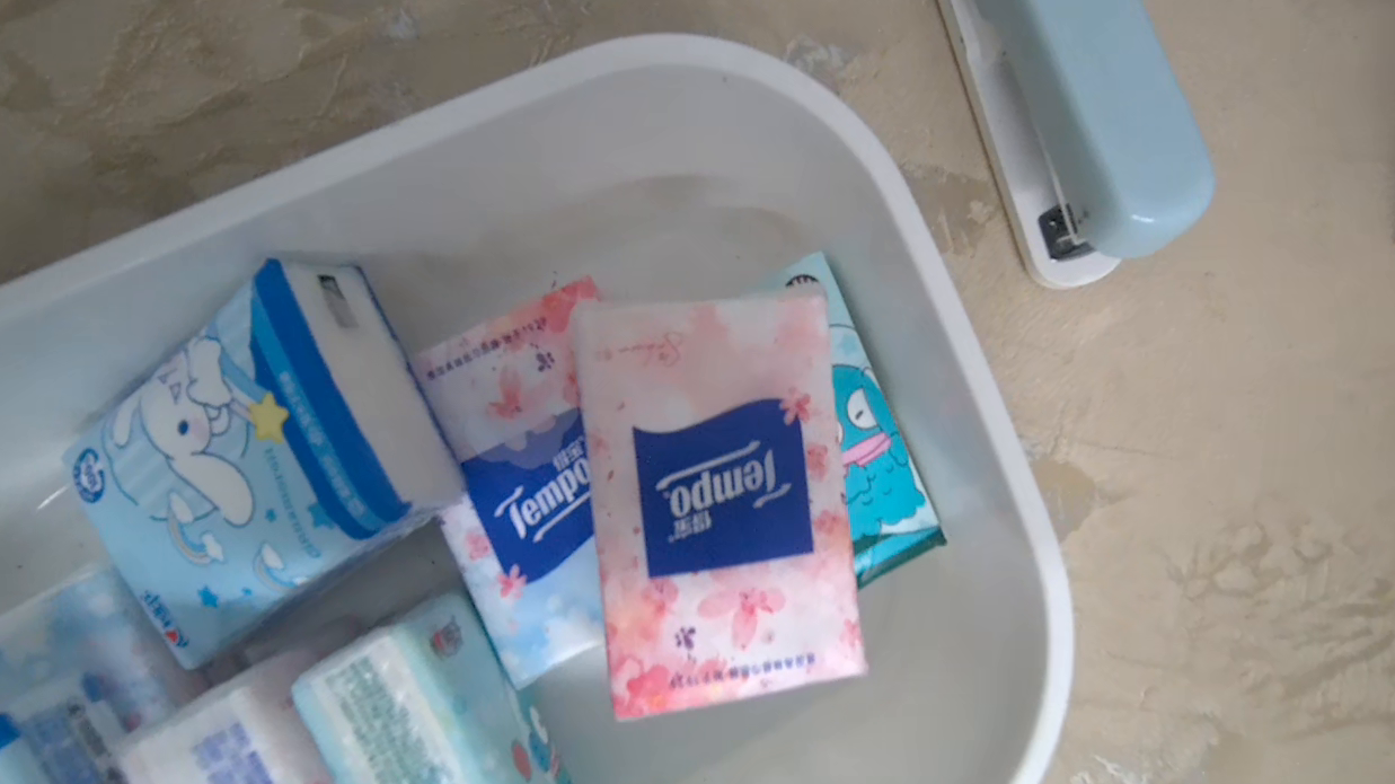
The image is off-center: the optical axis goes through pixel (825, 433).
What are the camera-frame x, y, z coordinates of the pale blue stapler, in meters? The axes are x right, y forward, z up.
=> (0.069, 0.174, 0.058)
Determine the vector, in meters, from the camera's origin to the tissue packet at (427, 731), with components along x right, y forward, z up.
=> (-0.069, 0.142, -0.055)
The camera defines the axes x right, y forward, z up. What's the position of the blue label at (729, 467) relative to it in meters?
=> (-0.013, 0.150, -0.009)
